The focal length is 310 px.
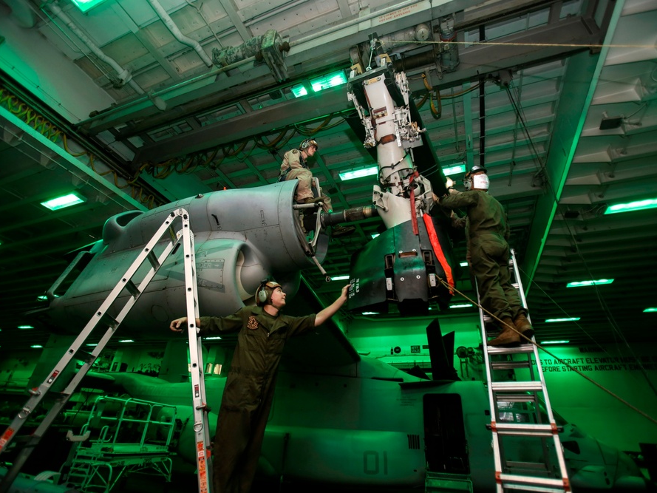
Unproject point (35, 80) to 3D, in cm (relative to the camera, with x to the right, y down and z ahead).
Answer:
(-517, -292, 542)

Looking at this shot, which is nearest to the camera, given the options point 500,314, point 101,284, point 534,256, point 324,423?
point 500,314

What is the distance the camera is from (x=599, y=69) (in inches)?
172

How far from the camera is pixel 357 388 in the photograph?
7365mm

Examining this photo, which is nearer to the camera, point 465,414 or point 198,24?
point 198,24

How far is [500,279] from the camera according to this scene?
367cm

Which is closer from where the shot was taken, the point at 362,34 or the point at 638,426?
the point at 362,34

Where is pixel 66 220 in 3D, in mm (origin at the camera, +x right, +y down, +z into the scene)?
(-6140, -605, 7203)

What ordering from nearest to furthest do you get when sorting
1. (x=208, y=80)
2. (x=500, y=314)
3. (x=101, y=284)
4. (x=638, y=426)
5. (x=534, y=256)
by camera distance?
1. (x=500, y=314)
2. (x=101, y=284)
3. (x=208, y=80)
4. (x=534, y=256)
5. (x=638, y=426)

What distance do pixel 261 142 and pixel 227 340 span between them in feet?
32.2

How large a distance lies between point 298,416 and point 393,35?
802cm

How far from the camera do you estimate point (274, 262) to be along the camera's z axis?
4.31 m

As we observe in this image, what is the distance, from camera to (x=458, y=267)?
4.41m

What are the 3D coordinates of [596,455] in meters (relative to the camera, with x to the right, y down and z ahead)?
(5.65, 4.42, 6.59)

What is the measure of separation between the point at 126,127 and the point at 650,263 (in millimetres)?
13298

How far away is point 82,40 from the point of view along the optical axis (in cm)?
521

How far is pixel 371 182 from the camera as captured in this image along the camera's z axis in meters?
8.39

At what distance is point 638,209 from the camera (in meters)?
6.30

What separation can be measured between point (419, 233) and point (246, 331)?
2.34 metres

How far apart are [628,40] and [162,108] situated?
733cm

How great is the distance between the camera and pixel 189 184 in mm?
8645

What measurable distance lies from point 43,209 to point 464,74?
29.3ft
